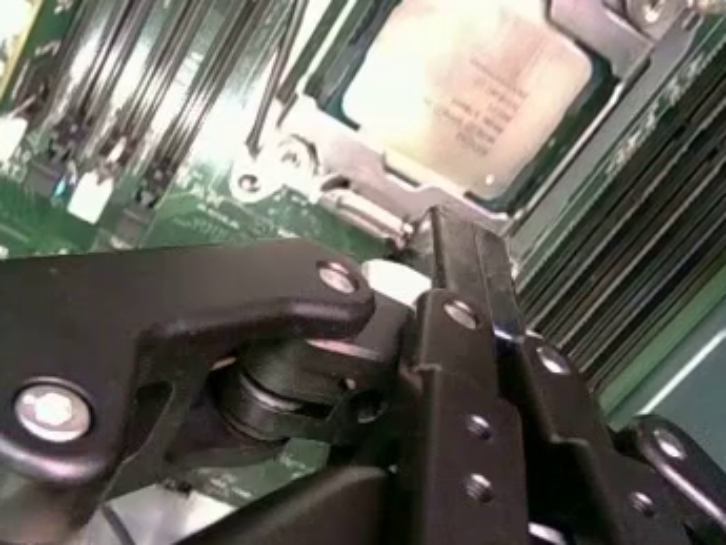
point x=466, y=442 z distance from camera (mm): 88
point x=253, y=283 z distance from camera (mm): 105
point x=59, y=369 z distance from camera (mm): 74
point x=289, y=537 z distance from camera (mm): 74
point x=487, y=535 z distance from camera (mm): 75
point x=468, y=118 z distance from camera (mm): 183
